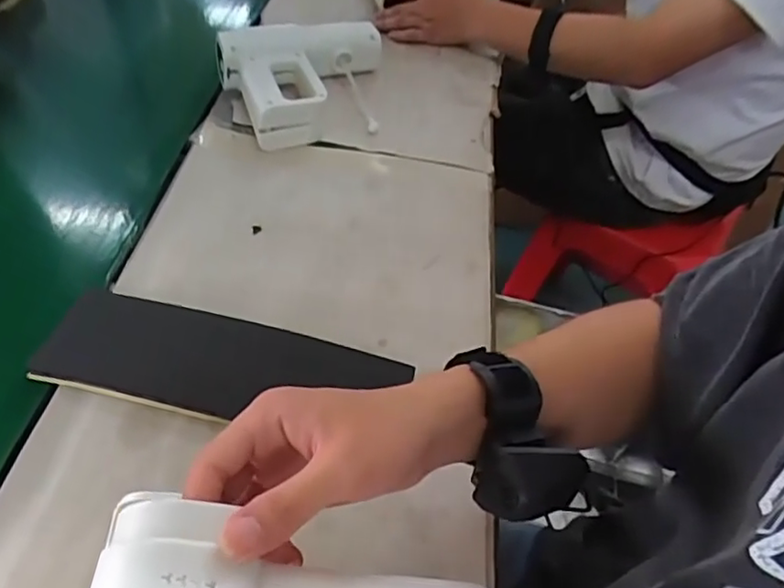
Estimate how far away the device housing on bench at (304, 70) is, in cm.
72.4
